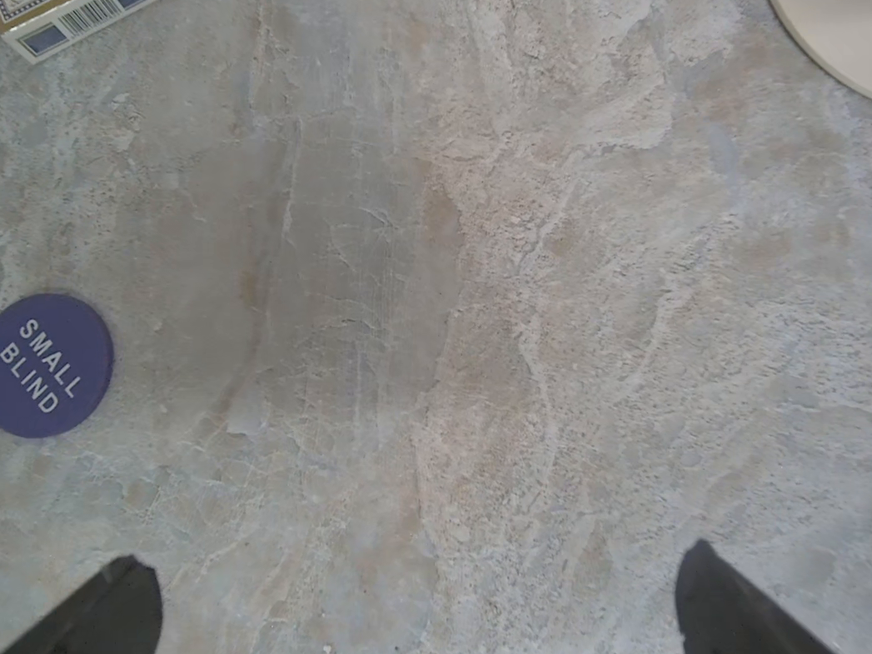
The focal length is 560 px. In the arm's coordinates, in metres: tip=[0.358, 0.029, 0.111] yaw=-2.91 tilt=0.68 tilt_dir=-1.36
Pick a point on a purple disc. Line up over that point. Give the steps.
Purple disc: pixel (46, 355)
Spot straight below the gripper: (416, 481)
Offset right in the image ≈ -0.129 m
Offset up in the image ≈ 0.040 m
Image right, in the arm's axes = (cos(yaw), sin(yaw)) = (cos(-2.91), sin(-2.91)) = (-0.973, -0.230)
Image up, in the arm's axes = (-sin(yaw), cos(yaw)) = (0.230, -0.973)
Move = offset right * image right + offset up * image up = -0.129 * (-0.973, -0.230) + 0.040 * (0.230, -0.973) = (0.135, -0.009) m
New position = tip + move = (0.358, 0.029) + (0.135, -0.009) = (0.493, 0.020) m
Length of the move = sqrt(0.135^2 + (-0.009)^2) = 0.135 m
Lined up before the move (within 0.02 m)? 0.135 >= 0.02, so no
